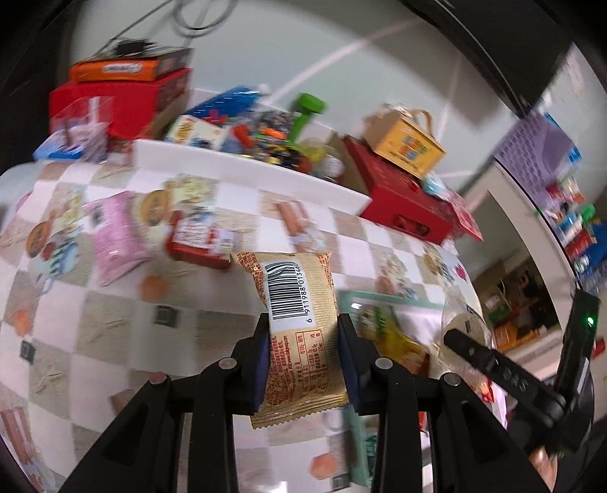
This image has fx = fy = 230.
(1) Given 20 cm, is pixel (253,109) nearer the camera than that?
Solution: no
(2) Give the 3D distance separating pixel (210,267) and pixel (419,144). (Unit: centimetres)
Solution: ~59.2 cm
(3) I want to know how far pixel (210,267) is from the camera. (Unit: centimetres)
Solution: Roughly 23.1 cm.
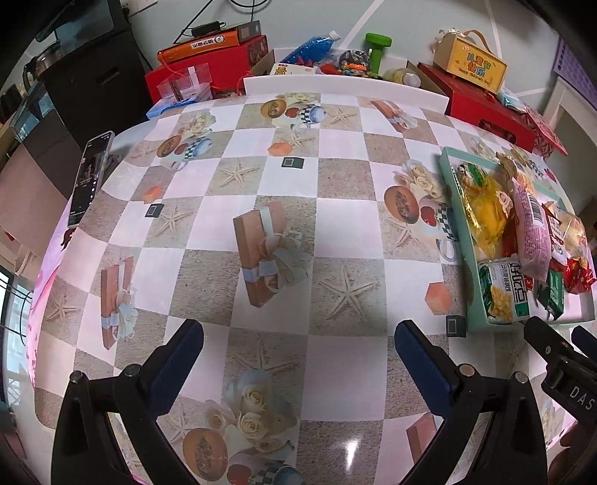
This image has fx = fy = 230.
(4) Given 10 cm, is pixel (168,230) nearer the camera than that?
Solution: no
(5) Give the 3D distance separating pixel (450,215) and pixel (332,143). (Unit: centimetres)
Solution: ~16.8 cm
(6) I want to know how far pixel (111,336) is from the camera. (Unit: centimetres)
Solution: Roughly 16.5 cm.
